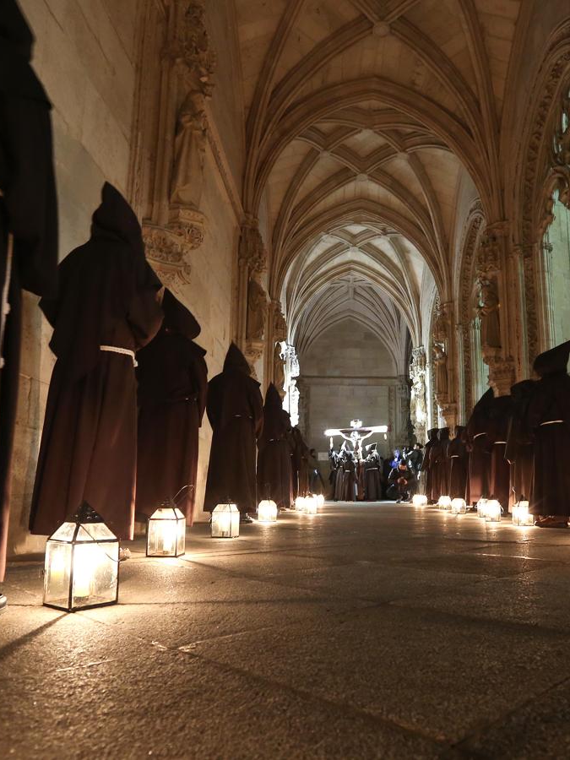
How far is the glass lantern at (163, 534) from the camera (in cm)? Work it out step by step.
Edge pixels: (166, 506), (166, 557)
Physical span ≈ 31.0 cm
Apparent span = 557 - 506 = 51 px
Focal length ≈ 590 px
Distance from the camera = focal length × physical span / apparent span = 590 × 31.0 / 51 = 358.6 cm
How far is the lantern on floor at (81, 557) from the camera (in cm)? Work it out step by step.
Edge pixels: (84, 503), (84, 609)
Physical span ≈ 35.9 cm
Apparent span = 609 - 503 = 106 px
Distance from the camera = focal length × physical span / apparent span = 590 × 35.9 / 106 = 199.8 cm
